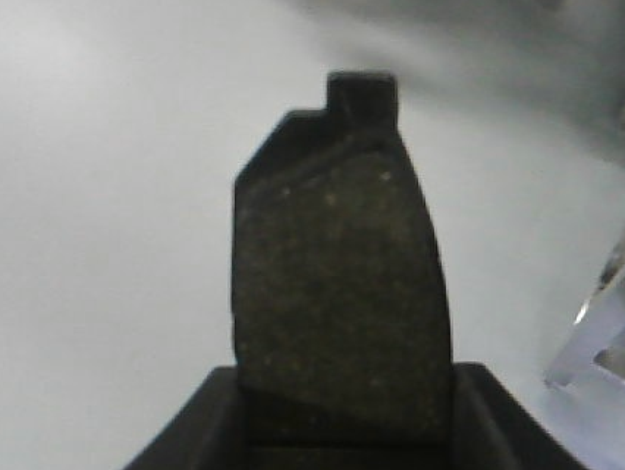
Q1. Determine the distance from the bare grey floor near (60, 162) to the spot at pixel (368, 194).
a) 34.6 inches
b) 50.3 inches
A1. b

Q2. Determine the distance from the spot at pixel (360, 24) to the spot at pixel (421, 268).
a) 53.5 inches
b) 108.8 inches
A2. a

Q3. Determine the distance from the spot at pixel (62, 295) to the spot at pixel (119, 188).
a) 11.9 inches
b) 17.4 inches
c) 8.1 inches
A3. c

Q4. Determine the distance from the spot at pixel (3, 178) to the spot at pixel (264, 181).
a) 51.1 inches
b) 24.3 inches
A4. a

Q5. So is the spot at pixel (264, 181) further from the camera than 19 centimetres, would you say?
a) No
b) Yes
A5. a

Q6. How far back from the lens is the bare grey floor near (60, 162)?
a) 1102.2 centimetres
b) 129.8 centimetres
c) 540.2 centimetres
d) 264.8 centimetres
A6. b

